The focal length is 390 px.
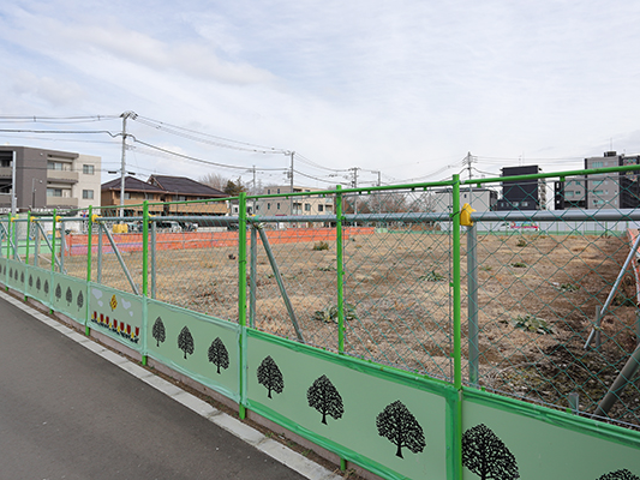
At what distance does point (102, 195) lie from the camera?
53.4 metres

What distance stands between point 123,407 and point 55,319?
16.8 feet

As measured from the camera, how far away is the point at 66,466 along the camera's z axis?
3363 mm

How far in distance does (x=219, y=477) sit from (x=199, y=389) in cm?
173

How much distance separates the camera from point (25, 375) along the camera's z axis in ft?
17.8

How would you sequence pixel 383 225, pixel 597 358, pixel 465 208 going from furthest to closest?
pixel 597 358 → pixel 383 225 → pixel 465 208

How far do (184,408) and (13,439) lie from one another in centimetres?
151

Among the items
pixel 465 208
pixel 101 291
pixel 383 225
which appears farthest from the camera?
pixel 101 291

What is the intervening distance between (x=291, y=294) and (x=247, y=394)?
728 centimetres

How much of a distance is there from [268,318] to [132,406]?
387 cm

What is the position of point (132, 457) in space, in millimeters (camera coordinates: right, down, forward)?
(-1628, 1898, 3474)

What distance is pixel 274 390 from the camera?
3708mm

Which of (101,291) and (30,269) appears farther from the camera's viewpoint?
(30,269)

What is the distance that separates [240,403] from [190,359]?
3.57ft

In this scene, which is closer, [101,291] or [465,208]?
[465,208]

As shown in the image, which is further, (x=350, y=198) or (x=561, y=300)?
(x=561, y=300)

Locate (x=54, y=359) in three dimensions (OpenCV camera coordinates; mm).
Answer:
(-3974, 1793, 6013)

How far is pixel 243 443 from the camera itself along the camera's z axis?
3626mm

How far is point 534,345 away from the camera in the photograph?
6.28m

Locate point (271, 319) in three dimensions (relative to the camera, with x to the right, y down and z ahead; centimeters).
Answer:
(-97, 162, 805)

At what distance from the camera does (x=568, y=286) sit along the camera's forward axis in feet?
35.8

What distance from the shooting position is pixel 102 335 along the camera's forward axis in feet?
22.3

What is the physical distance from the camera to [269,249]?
381cm
